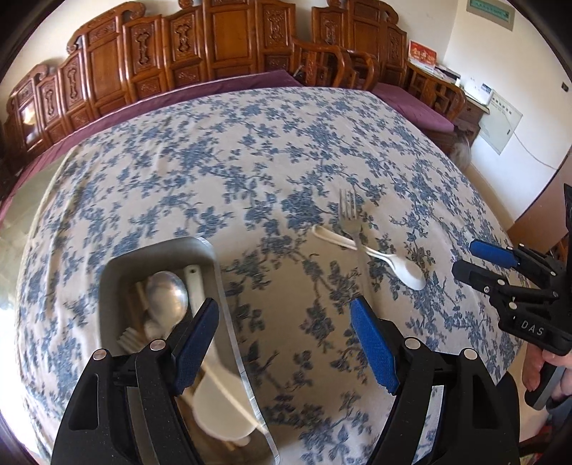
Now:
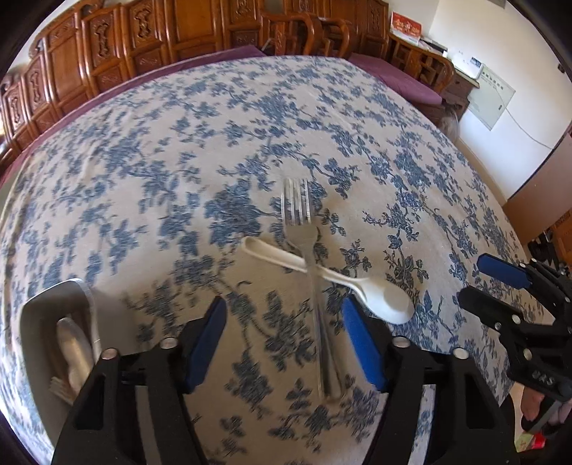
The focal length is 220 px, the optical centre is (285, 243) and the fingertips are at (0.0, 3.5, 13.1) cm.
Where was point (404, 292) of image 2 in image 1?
[419, 267]
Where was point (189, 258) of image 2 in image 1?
[272, 236]
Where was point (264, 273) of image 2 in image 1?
[328, 249]
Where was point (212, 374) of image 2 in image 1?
[289, 317]
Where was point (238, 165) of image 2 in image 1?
[301, 177]
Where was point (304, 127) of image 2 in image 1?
[345, 153]
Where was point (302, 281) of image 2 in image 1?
[353, 255]
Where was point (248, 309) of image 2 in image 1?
[318, 271]
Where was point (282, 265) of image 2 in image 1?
[339, 244]
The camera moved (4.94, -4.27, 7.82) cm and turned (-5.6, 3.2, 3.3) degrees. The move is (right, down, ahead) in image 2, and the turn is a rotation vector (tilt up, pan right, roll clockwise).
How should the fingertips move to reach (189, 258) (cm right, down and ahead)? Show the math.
Same point in image 1: (272, 236)
Lens distortion: too large to triangulate
Depth ≈ 16.8 cm
Right of the camera ≈ -7.9 cm
Down from the camera ≈ 1.2 cm
Offset = (right, down, depth) − fingertips = (-7.9, 1.2, 16.8) − (0.0, 3.5, 13.1) = (-7.9, -2.3, 3.7) cm
Between the fingers? no
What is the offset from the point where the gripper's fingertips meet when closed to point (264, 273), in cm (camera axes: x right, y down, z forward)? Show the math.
Same point in image 1: (328, 249)
Lens distortion: small
Without the rotation = (328, 249) rotated by (5.6, -3.2, -3.3) degrees = (315, 225)
Parallax in x = 315 − 264 = 51 px
Pixels from centre = 315 − 285 = 30 px
Depth = (focal length × move right − pixels from centre × move ahead) / parallax = (220 × 4.94 − 30 × 7.82) / 51 = (1086.8 − 234.6) / 51 = 852.2 / 51 = 16.7 cm
Right of the camera = (x − centre x) × depth / focal length = (264 − 285) × 16.7 / 220 = -1.6 cm
Down from the camera = (y − centre y) × depth / focal length = (273 − 243) × 16.7 / 220 = 2.3 cm
Offset = (right, down, depth) − fingertips = (-1.6, 2.3, 16.7) − (0.0, 3.5, 13.1) = (-1.6, -1.2, 3.6) cm
Between the fingers? no
